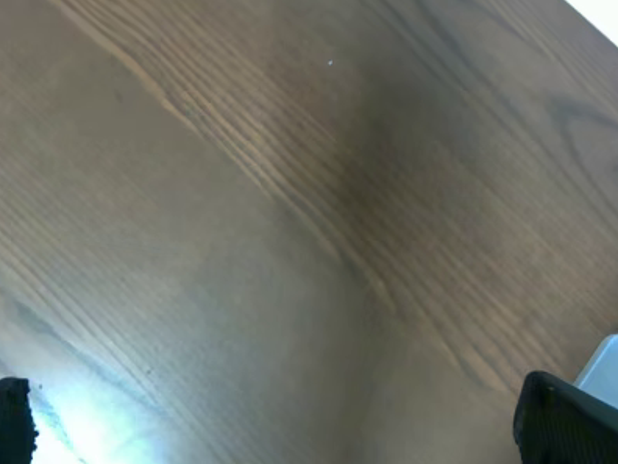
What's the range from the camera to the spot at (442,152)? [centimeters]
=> About 47 cm
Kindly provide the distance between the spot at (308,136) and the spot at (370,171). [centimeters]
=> About 6 cm
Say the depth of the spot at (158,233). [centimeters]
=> About 40 cm
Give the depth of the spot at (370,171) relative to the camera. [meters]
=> About 0.45 m
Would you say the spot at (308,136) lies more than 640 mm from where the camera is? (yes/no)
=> No
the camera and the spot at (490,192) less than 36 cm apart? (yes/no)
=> No
